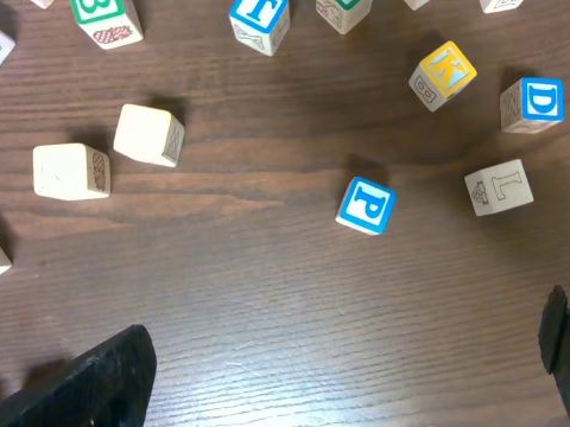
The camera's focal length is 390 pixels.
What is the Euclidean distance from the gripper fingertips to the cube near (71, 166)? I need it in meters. 0.220 meters
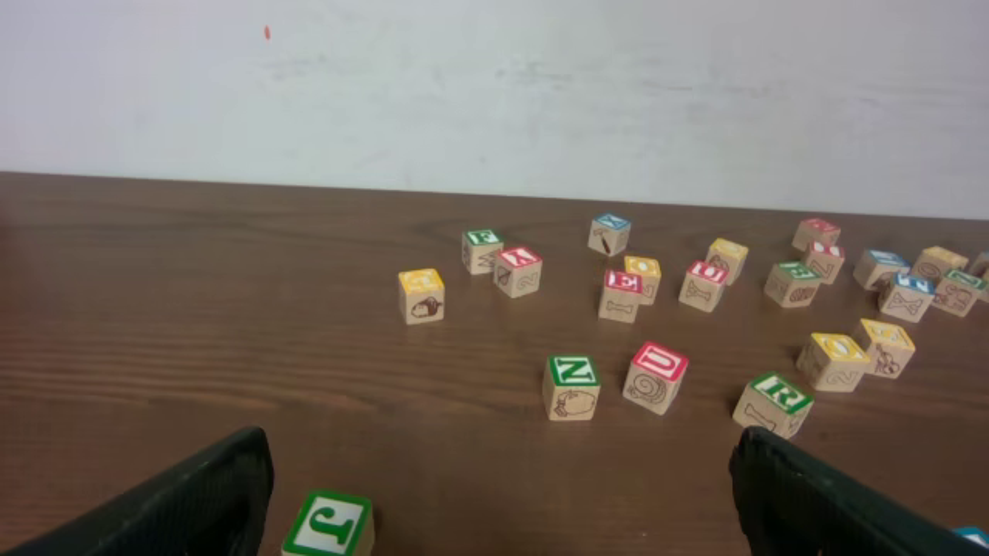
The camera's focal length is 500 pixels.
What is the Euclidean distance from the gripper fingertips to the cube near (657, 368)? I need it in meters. 0.248 meters
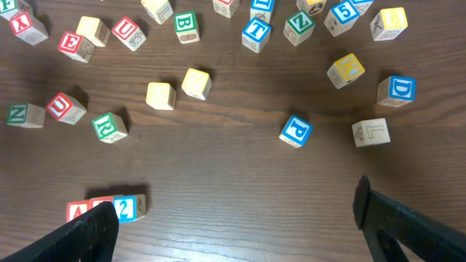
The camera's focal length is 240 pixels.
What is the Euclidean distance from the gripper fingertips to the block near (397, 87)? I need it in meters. 0.307 meters
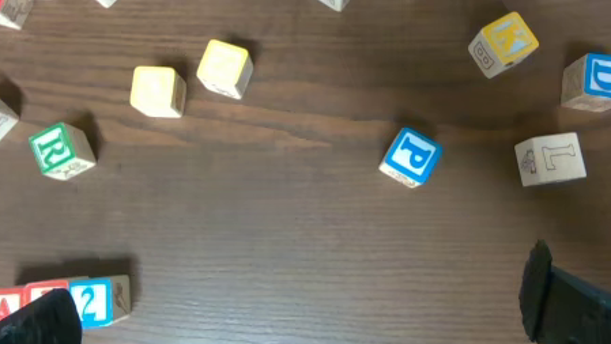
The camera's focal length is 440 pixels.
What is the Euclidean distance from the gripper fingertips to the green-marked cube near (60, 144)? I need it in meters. 0.275 meters
